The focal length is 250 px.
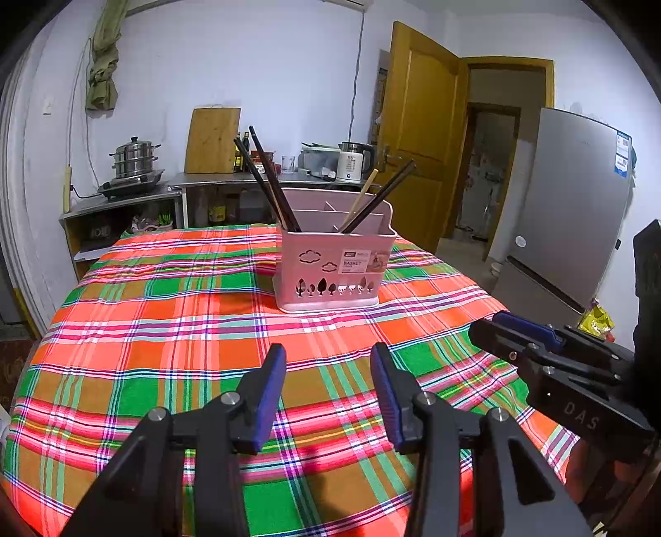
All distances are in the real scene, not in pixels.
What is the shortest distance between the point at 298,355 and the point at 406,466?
15.5 cm

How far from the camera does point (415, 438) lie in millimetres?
62

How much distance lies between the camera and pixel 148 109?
99.2cm

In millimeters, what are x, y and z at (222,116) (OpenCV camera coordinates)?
(-641, -1025, 1215)

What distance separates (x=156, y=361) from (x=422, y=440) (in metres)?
0.256

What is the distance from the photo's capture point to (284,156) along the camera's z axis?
1.510 meters

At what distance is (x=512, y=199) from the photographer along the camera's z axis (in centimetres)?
217.6

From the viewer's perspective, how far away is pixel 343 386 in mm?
234

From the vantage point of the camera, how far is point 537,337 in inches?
5.10

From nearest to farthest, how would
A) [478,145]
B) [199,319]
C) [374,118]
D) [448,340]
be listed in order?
[199,319] → [448,340] → [374,118] → [478,145]

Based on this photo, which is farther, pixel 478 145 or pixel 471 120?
pixel 478 145

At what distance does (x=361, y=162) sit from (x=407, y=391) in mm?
1448

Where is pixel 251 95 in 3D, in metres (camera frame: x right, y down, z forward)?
(-0.477, -1.201, 1.243)

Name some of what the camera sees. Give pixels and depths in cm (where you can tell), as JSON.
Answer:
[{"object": "counter", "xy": [248, 180]}, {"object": "grey fridge", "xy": [574, 198]}, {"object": "plaid tablecloth", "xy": [165, 331], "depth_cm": 25.1}, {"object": "pink plastic utensil basket", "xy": [331, 269], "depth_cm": 31.0}, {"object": "cutting board", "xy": [213, 141], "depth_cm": 126.7}, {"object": "wooden door", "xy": [417, 136], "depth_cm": 146.5}]

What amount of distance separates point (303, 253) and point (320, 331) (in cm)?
9.4

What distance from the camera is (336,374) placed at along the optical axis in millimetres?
245

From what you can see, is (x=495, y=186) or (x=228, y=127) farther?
(x=495, y=186)

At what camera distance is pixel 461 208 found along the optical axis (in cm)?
321.4
